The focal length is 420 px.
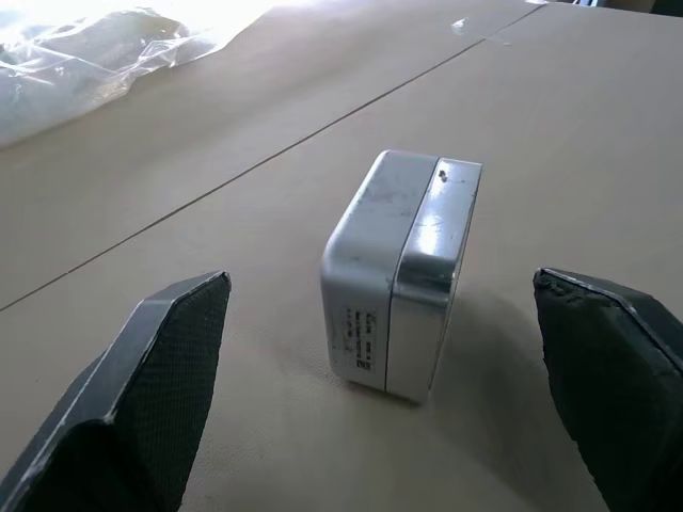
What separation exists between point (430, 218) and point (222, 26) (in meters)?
0.241

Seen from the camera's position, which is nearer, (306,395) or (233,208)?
(306,395)

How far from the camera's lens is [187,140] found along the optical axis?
0.631ft

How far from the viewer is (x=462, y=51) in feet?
0.835

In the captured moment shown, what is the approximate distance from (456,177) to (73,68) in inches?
7.58

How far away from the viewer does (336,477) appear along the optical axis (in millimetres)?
84

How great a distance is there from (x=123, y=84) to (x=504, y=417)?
0.720 feet

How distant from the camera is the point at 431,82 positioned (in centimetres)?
22.4

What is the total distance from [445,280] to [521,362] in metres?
0.038

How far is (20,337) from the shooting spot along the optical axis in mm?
113

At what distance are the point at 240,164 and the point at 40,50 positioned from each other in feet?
0.381

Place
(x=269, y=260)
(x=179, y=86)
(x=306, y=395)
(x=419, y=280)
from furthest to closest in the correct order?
(x=179, y=86), (x=269, y=260), (x=306, y=395), (x=419, y=280)

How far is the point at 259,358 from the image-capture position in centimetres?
10.3

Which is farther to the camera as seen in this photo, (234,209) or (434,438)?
(234,209)

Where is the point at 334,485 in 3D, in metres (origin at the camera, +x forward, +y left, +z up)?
(0.083, 0.000, -0.045)

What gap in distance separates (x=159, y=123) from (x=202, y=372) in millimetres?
162

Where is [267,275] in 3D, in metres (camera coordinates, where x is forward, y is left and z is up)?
(0.124, 0.020, -0.006)

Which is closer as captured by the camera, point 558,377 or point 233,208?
point 558,377

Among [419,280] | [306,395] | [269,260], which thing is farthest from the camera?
[269,260]

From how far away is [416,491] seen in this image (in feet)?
0.268

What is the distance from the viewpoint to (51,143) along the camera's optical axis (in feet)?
0.641

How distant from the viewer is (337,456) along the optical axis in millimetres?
87

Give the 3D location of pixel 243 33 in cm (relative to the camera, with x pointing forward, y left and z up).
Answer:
(29.4, 6.5, 15.6)
